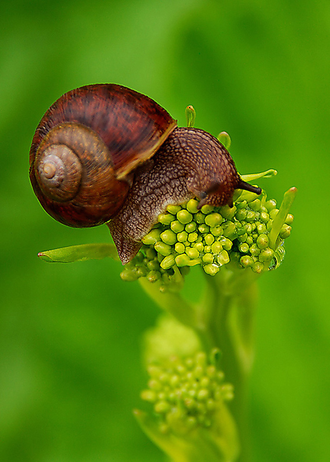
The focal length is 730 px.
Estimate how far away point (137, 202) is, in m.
0.12
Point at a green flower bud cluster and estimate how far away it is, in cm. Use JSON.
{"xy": [208, 239], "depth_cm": 10.7}
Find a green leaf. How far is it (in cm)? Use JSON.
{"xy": [80, 253], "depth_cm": 11.3}
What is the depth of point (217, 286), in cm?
12.4
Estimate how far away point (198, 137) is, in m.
0.12
